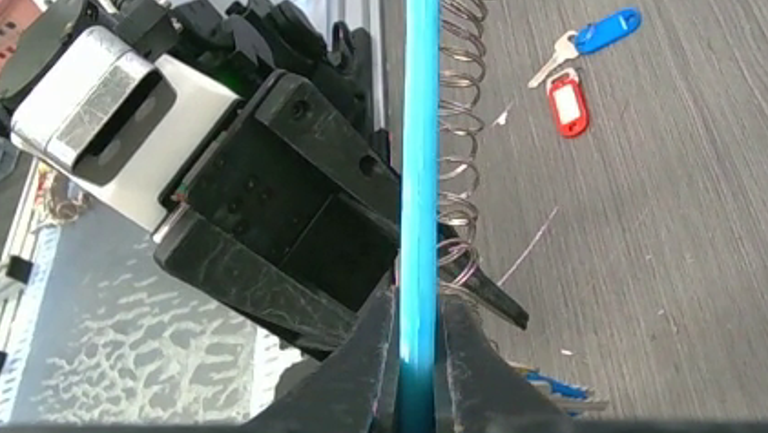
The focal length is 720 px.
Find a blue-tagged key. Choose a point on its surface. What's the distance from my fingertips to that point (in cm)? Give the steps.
Where the fingertips would meet: pixel (419, 306), depth ≈ 14.9 cm
Blue-tagged key: pixel (624, 21), depth ≈ 49.8 cm
Ahead = object depth − fingertip depth = 49.8 − 14.9 = 34.9 cm
Right of the fingertips ≈ 13.8 cm
Down from the fingertips ≈ -15.6 cm
Straight-line distance = √(ahead² + right² + down²) = √(34.9² + 13.8² + (-15.6)²) = 40.6 cm
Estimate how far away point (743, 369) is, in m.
0.35
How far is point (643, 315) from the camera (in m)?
0.39
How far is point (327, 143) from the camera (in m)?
0.25
